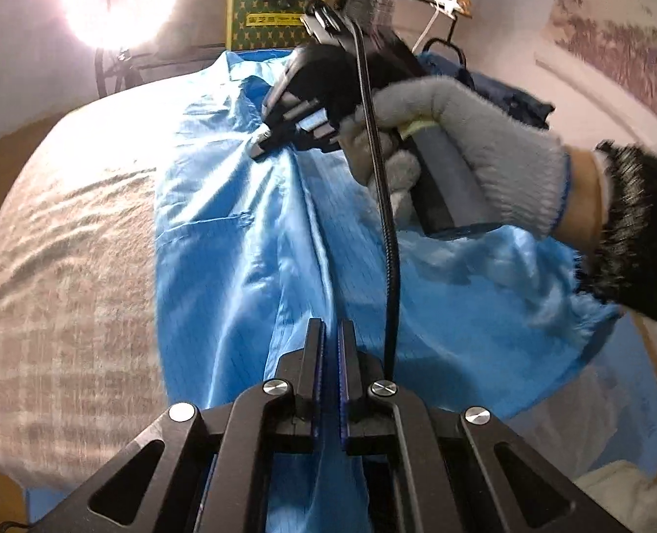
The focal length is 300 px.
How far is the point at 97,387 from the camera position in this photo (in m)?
0.16

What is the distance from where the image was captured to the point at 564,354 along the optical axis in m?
0.20

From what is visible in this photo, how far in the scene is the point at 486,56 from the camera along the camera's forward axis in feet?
4.09

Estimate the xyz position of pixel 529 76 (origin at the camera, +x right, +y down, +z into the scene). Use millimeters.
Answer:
(998, -926, 1025)

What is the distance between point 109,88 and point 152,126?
78.3 cm

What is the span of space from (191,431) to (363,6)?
43.29 inches

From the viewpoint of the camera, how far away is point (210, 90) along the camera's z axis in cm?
42.2

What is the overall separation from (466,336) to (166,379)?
21.3cm

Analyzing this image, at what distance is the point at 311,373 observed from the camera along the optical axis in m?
0.10

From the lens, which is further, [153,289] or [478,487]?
[153,289]

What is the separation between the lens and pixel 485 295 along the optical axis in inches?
9.05

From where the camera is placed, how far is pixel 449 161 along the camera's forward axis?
0.17 m

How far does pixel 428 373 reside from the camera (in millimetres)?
185

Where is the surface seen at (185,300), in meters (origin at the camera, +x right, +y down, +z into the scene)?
(-0.106, 0.026, 0.206)

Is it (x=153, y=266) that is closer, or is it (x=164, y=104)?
(x=153, y=266)

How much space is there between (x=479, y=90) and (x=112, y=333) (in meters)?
0.68

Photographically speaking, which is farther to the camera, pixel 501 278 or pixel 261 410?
pixel 501 278
